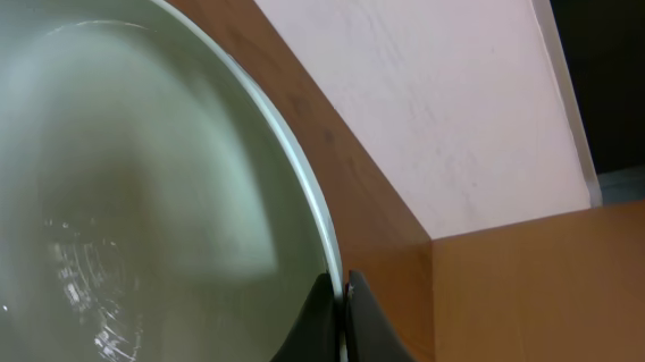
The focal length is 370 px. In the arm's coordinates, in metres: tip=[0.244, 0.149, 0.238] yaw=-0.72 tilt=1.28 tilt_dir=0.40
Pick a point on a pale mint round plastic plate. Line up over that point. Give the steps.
Pale mint round plastic plate: pixel (141, 191)
Spot straight below the gripper: (130, 336)
Offset right in the image: about -0.026 m, ignoring height (the point only appears right of the landing spot because of the viewpoint)
Offset up in the image: about 0.042 m
Image right, in the arm's axes = (cos(yaw), sin(yaw)) = (cos(-0.72), sin(-0.72)) = (0.752, -0.659)
Image up, in the arm's axes = (-sin(yaw), cos(yaw)) = (0.659, 0.752)
Move = offset right * image right + offset up * image up = -0.026 * (0.752, -0.659) + 0.042 * (0.659, 0.752) = (0.008, 0.049) m
Target = tip + move = (0.244, 0.149) + (0.008, 0.049) = (0.252, 0.198) m
Length of the move = sqrt(0.008^2 + 0.049^2) = 0.050 m
Lined up to begin with (within 0.02 m)? 0.050 >= 0.02, so no
